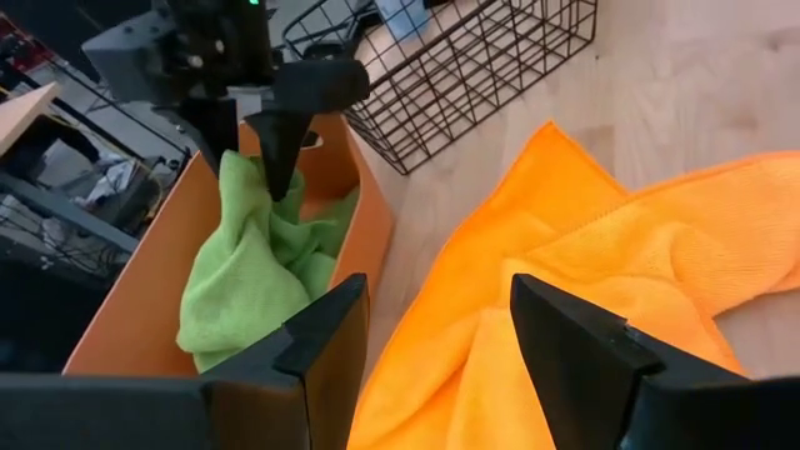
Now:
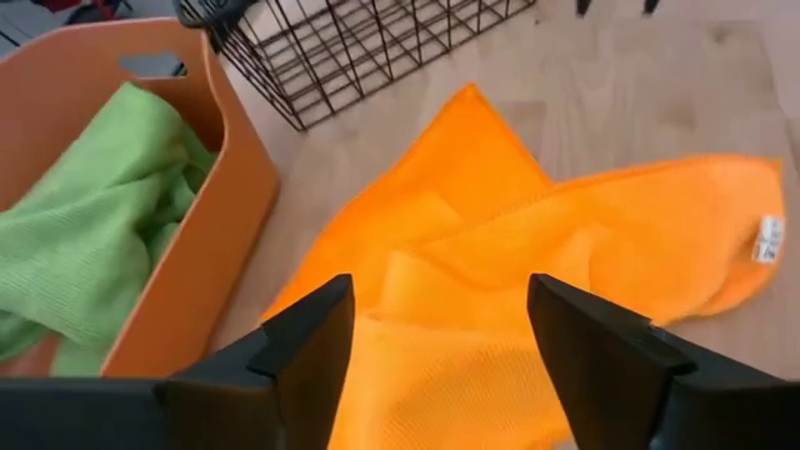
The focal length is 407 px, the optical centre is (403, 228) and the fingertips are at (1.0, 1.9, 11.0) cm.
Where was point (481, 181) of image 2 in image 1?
[566, 198]
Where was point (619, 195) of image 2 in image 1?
[688, 196]
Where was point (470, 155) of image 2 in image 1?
[554, 178]
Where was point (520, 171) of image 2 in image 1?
[598, 186]
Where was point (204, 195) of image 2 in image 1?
[353, 228]
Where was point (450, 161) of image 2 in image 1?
[538, 185]
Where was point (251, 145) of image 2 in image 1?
[374, 189]
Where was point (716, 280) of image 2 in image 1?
[788, 260]
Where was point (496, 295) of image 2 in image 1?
[594, 286]
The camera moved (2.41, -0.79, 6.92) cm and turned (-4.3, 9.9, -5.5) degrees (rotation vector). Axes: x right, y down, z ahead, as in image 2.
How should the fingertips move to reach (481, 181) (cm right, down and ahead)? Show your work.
In image 1: (566, 198)
Lens distortion: small, but the shift is too small to rely on once the turn is undone
Depth ≈ 26.2 cm
Right of the camera = (x − centre x) × depth / focal length = (481 − 403) × 26.2 / 407 = 5.0 cm
Down from the camera = (y − centre y) × depth / focal length = (181 − 228) × 26.2 / 407 = -3.0 cm
Offset = (right, down, depth) − fingertips = (5.0, -3.0, 26.2) − (1.0, 1.9, 11.0) = (4.0, -4.9, 15.2) cm
Between the fingers? no
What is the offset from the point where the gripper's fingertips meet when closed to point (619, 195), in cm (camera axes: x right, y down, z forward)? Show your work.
In image 1: (688, 196)
Lens distortion: small, but the shift is too small to rely on once the turn is undone
Depth ≈ 20.5 cm
Right of the camera = (x − centre x) × depth / focal length = (619 − 403) × 20.5 / 407 = 10.9 cm
Down from the camera = (y − centre y) × depth / focal length = (195 − 228) × 20.5 / 407 = -1.7 cm
Offset = (right, down, depth) − fingertips = (10.9, -1.7, 20.5) − (1.0, 1.9, 11.0) = (9.9, -3.6, 9.5) cm
Between the fingers? no
